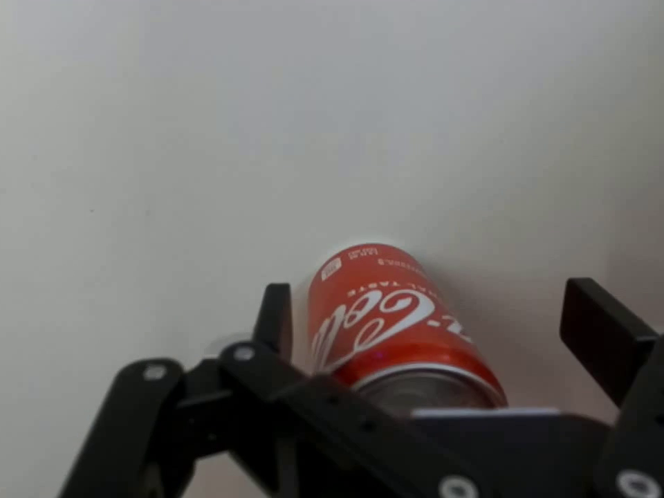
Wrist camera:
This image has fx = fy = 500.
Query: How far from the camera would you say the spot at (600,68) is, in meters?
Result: About 0.212 m.
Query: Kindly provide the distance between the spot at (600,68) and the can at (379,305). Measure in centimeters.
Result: About 14.4 cm.
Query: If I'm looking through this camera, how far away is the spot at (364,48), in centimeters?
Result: About 20.3 cm.
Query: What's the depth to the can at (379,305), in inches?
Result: About 6.4 in.
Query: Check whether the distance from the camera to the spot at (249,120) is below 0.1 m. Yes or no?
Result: No.
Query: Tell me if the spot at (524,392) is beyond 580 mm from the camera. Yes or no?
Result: No.
